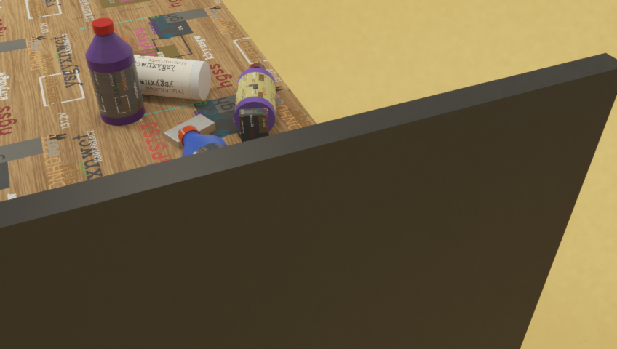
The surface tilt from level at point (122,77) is 90°.
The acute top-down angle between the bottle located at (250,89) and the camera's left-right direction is 88°.
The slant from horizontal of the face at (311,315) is 90°.
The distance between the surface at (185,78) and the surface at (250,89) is 123 mm.
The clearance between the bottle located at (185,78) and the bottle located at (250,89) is 56 mm.
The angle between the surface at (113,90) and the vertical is 0°.
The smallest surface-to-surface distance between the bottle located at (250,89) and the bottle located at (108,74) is 151 mm.
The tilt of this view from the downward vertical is 51°.
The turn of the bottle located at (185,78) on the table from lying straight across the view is 10°.
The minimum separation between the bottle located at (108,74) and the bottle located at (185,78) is 5 mm.
